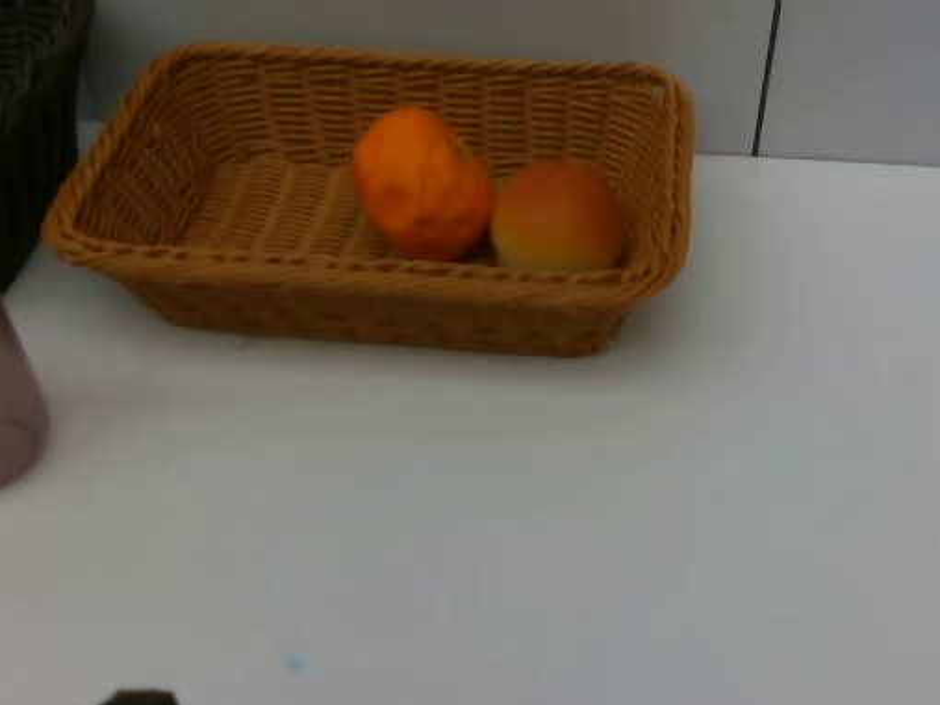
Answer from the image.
### Roughly how long would you say the tan basket is?
A. 63.8 centimetres B. 29.6 centimetres C. 137.7 centimetres
B.

